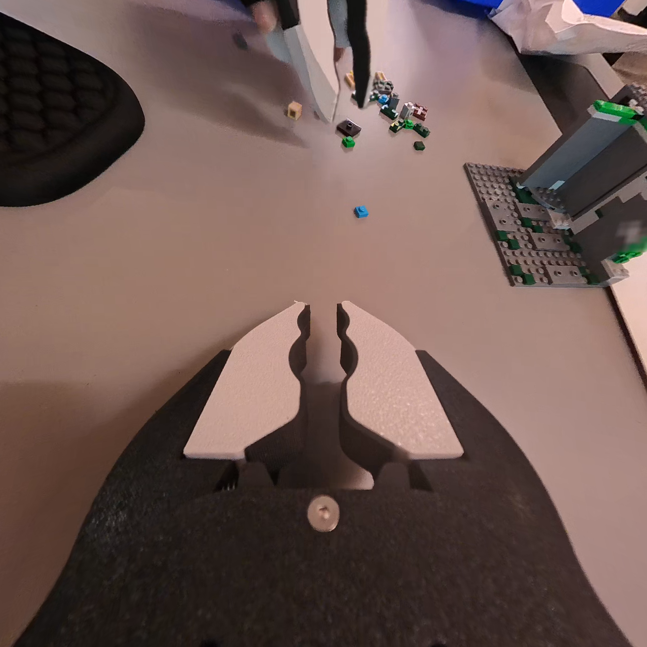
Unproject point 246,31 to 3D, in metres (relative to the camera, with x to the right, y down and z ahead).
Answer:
(-0.075, -0.282, 0.262)

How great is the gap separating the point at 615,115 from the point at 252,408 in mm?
303

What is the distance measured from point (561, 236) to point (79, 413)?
0.355 m

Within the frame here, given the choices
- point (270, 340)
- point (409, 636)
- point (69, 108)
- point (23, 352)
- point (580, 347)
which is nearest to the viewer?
point (409, 636)

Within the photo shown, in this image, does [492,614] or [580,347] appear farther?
[580,347]

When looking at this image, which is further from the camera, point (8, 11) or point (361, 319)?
point (8, 11)

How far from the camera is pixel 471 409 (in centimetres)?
7.4

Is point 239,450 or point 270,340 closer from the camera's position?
point 239,450

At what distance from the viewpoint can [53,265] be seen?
0.473ft

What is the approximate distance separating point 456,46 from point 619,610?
0.537 m

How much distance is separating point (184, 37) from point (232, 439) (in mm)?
342

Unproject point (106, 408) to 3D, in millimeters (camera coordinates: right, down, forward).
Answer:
(-100, 39, 125)

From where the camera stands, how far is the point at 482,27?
38.2 centimetres

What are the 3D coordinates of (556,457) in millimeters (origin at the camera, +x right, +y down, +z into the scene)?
(139, 80, 162)

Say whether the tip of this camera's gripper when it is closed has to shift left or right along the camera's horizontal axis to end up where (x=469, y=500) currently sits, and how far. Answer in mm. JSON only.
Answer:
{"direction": "right", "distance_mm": 30}

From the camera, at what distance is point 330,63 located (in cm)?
16.9

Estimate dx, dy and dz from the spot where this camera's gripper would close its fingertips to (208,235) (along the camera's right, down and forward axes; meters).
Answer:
(-0.072, -0.047, 0.026)

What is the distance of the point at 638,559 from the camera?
0.491 feet

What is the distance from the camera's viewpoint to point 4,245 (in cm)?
14.3

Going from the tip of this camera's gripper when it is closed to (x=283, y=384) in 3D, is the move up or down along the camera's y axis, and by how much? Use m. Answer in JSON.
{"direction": "down", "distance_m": 0.027}

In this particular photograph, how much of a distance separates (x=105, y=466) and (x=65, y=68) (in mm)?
239

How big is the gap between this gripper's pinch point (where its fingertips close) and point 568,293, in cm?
20.9

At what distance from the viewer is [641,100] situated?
195mm

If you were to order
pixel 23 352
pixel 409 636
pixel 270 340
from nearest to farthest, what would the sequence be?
1. pixel 409 636
2. pixel 270 340
3. pixel 23 352

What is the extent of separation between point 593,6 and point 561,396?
60.6 cm

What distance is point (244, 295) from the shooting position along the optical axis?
161mm

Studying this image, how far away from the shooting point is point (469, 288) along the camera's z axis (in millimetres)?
198
